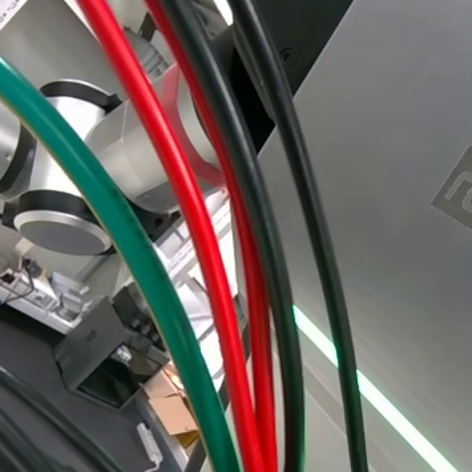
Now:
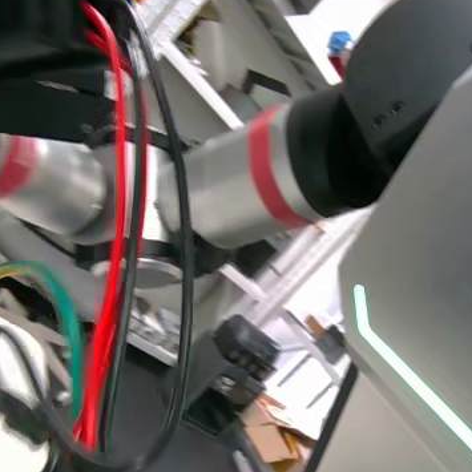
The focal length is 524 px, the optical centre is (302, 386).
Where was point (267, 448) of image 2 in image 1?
[173, 420]
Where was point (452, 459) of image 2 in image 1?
[374, 442]
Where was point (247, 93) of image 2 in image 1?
[148, 39]
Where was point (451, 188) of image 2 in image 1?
[374, 97]
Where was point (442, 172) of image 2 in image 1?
[362, 77]
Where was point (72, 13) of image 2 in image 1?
out of view
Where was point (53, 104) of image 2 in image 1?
out of view
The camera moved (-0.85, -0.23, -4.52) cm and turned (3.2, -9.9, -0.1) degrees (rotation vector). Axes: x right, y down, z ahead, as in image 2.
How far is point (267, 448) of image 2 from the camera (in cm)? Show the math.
In image 1: (173, 420)
Lens distortion: small
Without the rotation = (173, 420) rotated by (-3.2, 9.9, 0.1) degrees = (266, 448)
Disparity in x = 266 - 267 = -1 px, too small to triangulate
Estimated depth ~ 303.0 cm
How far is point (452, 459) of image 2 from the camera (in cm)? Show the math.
In image 1: (374, 442)
Lens distortion: small
Without the rotation = (374, 442) rotated by (-3.2, 9.9, 0.1) degrees = (470, 475)
Disparity in x = 470 - 452 = 18 px
Pixels from centre = 470 - 302 = 168 px
Depth = (focal length * move right - pixels from centre * move ahead) / disparity = (524 * (-0.85) - 168 * (-4.52)) / 18 = (-445.4 - (-759.36)) / 18 = 313.96 / 18 = 17.4 cm
